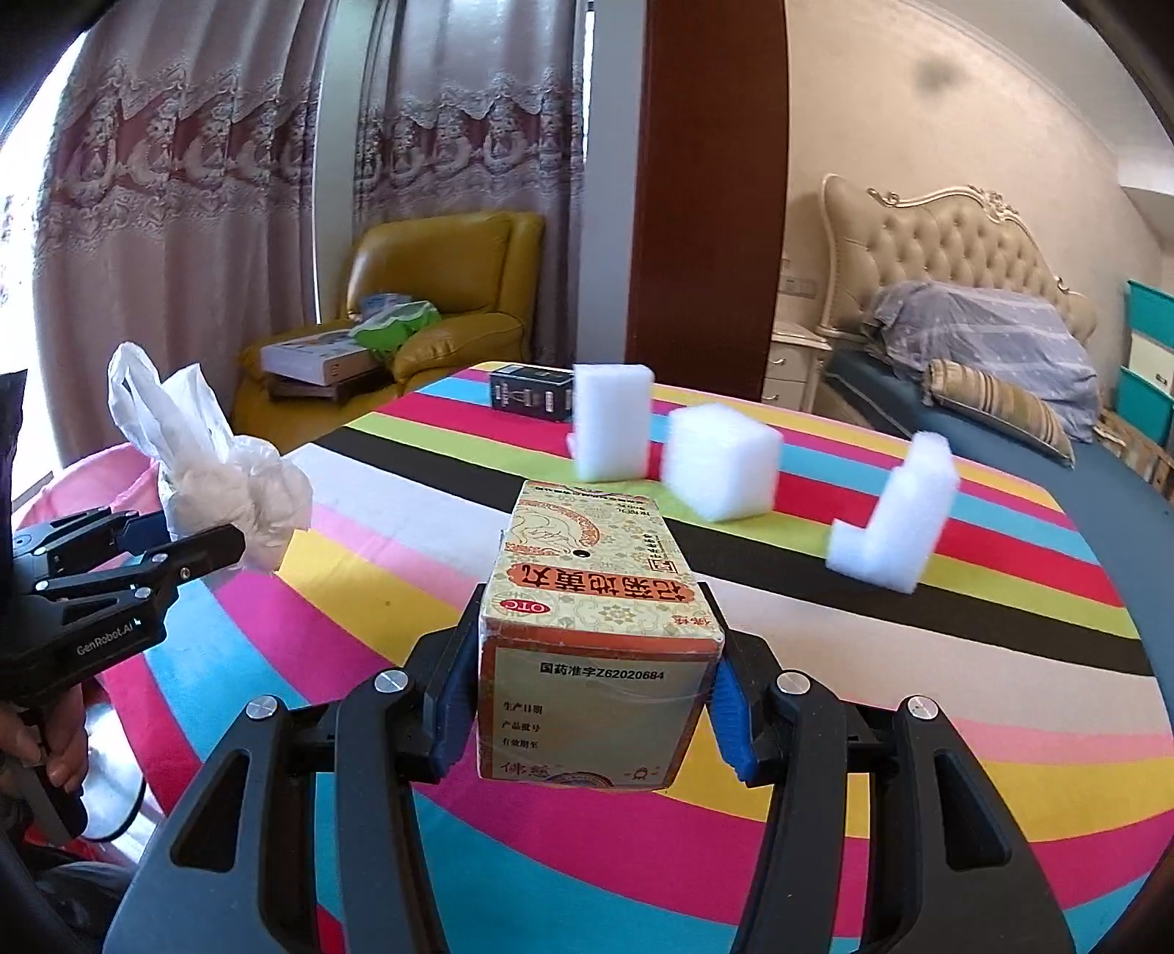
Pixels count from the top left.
Prompt: Is the white foam block located at (719, 461) more than 4.6 centimetres in width? Return a boolean.
Response: True

Prompt: What distance is there between the black box located at (523, 389) and the striped cloth located at (376, 571), in centimetres? Just the number.
Response: 24.3

Prompt: Looking at this photo, what's the depth of the white foam block located at (719, 461), in centimetres? Just the number.
Response: 26.6

Prompt: Not the pixel distance, the real one: how far is the nightstand located at (797, 359) from the white foam block located at (719, 461), in centimetres? Just the number.
Response: 151.2

